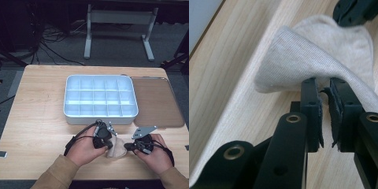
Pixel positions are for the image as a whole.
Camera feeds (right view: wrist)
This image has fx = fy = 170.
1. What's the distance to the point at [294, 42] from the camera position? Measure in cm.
8.8
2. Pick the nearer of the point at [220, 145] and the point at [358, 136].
point at [358, 136]
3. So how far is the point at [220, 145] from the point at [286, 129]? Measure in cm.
9.2
